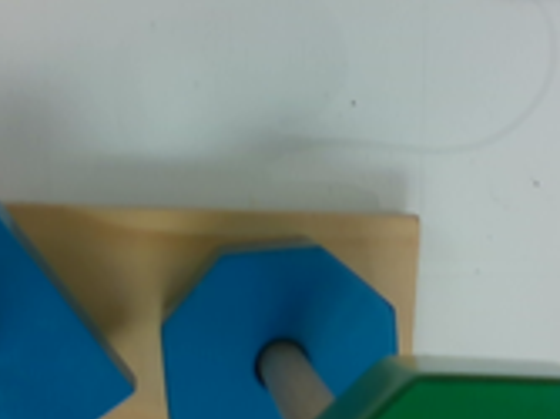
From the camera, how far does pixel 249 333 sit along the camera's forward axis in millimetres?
302

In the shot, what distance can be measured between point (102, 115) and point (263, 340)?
0.313ft

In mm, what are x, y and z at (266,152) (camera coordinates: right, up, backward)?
(-5, 19, -347)

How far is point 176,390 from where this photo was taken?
11.94 inches

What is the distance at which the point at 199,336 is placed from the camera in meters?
0.30

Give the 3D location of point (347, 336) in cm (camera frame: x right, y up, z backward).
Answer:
(2.0, -3.8, -30.5)

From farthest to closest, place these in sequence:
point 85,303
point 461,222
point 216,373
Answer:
1. point 461,222
2. point 85,303
3. point 216,373

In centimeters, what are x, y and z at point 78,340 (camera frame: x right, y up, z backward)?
(-5.6, -3.7, -28.5)

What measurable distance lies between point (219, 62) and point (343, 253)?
0.247ft

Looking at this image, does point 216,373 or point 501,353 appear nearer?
point 216,373

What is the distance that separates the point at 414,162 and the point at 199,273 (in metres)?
0.09

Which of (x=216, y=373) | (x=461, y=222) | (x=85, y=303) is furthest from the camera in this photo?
(x=461, y=222)

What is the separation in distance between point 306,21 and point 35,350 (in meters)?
0.14

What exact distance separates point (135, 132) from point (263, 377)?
9.6 centimetres

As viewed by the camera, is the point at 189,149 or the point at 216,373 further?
the point at 189,149

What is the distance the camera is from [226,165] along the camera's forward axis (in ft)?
1.13

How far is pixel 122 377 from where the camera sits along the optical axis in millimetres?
289

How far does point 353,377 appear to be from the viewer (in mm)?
306

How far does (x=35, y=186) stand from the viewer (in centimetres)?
33.9

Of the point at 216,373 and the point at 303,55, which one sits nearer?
the point at 216,373

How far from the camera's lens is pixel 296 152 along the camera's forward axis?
348 millimetres

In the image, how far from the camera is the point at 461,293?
0.36m

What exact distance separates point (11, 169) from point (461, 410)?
9.93 inches
